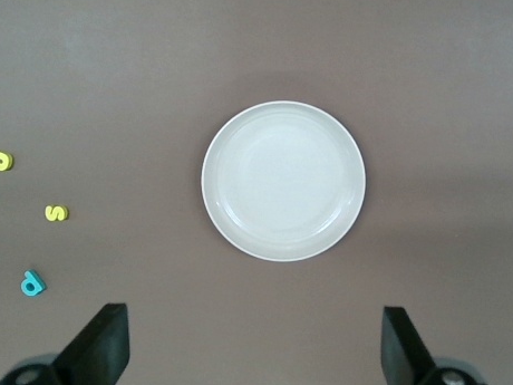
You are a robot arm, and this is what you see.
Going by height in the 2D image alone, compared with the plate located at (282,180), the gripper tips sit lower.
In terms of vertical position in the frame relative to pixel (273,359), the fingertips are further up.
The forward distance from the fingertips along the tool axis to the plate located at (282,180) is 38 centimetres.
